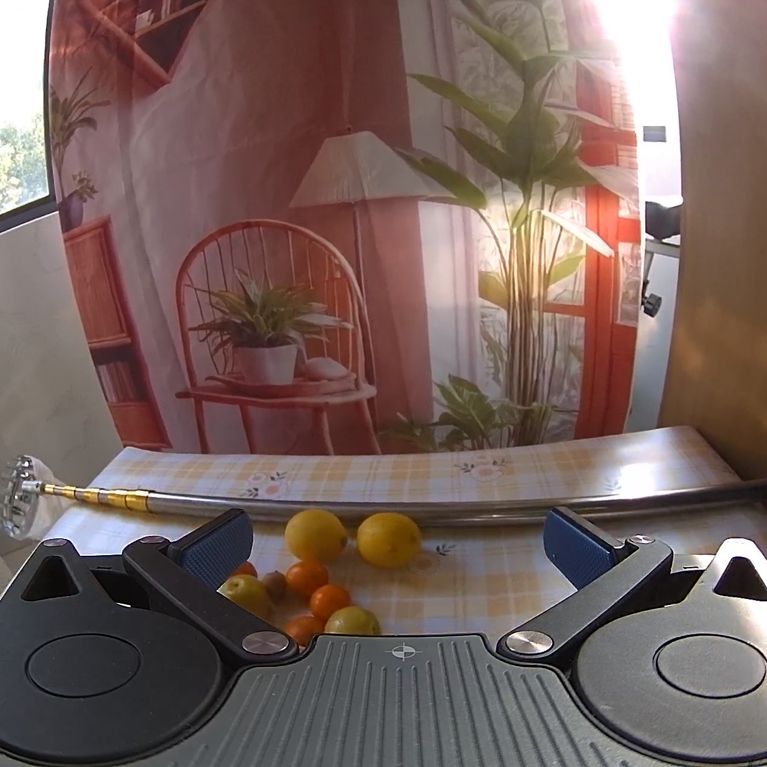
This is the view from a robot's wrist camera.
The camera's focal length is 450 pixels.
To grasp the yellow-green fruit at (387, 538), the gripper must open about 6 centimetres.
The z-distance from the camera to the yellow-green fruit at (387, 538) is 40 centimetres.
